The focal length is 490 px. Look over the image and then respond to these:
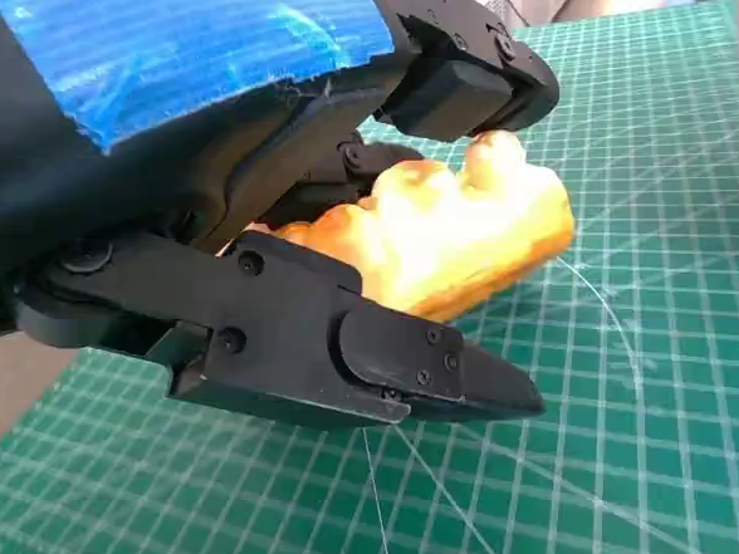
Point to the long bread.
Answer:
(445, 235)

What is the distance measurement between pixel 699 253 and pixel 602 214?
37mm

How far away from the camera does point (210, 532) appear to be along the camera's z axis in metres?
0.14

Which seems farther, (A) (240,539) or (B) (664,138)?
(B) (664,138)

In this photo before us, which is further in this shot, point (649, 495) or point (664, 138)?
point (664, 138)

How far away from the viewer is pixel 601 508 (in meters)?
0.11

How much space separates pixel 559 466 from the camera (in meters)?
0.12

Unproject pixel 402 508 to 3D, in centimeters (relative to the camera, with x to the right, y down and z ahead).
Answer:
(0.9, 6.0, 12.7)

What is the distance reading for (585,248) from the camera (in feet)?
0.59

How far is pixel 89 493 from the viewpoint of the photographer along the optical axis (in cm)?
15.8

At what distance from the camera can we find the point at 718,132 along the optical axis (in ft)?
0.68

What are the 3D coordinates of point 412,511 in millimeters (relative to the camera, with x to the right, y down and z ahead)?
(11, 61, 126)

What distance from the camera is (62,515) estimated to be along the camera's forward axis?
154 mm

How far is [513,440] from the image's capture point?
0.435 ft

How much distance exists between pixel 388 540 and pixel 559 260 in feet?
0.36

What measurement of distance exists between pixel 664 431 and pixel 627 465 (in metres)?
0.01

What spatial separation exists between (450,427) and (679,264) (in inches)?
3.72
